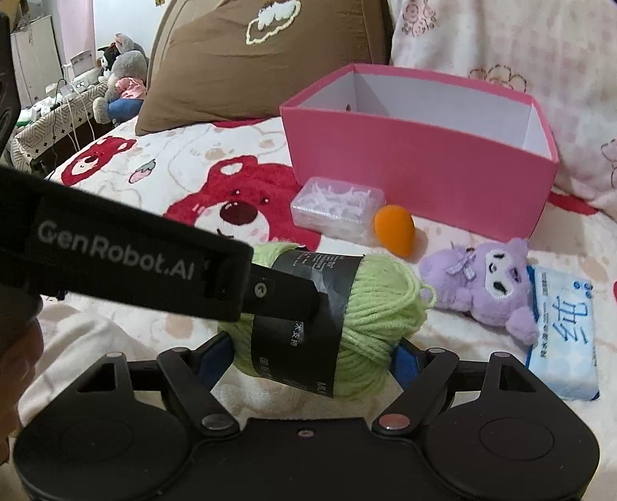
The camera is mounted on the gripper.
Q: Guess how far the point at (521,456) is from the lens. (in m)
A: 0.036m.
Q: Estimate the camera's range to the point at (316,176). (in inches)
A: 13.4in.
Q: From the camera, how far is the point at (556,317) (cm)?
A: 17.6cm.
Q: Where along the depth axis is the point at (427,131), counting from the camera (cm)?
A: 23.0cm.
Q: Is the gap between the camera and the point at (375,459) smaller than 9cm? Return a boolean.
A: True
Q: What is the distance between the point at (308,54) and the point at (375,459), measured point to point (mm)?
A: 553mm.
